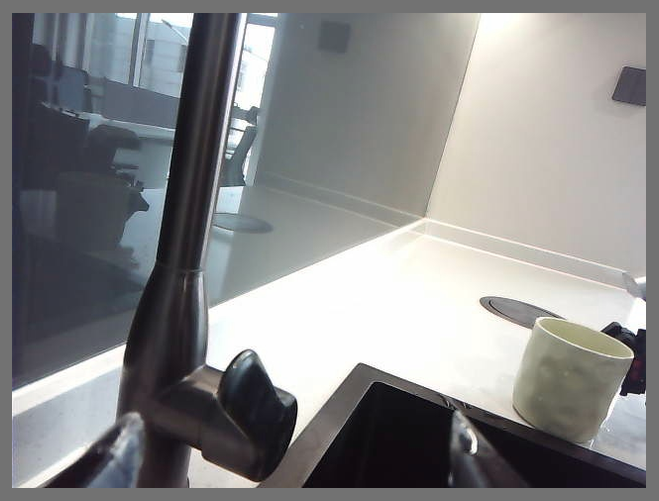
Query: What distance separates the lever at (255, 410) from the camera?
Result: about 179 millimeters
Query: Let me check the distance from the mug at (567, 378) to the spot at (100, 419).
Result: about 386 millimeters
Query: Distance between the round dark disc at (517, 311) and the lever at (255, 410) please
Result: about 705 millimeters
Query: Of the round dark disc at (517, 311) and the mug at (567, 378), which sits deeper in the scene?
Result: the round dark disc
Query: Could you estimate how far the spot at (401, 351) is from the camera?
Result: about 525 millimeters
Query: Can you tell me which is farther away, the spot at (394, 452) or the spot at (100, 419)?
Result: the spot at (394, 452)
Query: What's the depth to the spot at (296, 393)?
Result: about 391 millimeters
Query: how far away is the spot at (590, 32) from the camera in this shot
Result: about 1140 millimeters
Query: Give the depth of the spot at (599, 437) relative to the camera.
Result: about 436 millimeters
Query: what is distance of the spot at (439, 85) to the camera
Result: about 1032 millimeters
